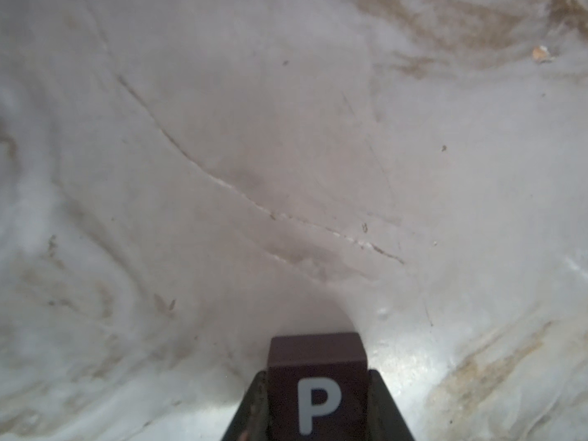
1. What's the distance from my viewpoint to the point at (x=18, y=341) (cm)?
It's roughly 9.2 centimeters from the lens.
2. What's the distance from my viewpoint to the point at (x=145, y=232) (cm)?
It's roughly 8.8 centimeters from the lens.
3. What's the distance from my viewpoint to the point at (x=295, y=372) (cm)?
It's roughly 8.0 centimeters from the lens.
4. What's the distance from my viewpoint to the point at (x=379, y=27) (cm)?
It's roughly 8.0 centimeters from the lens.
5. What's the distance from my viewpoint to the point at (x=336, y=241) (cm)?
It's roughly 8.9 centimeters from the lens.
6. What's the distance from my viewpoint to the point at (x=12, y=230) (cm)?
It's roughly 8.7 centimeters from the lens.
